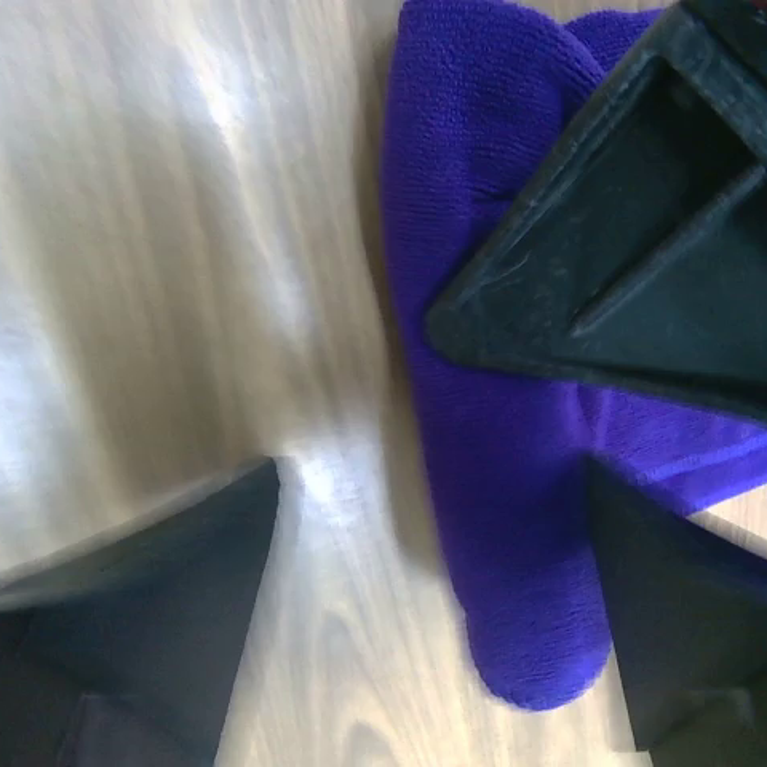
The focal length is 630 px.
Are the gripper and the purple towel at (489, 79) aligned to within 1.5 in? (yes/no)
no
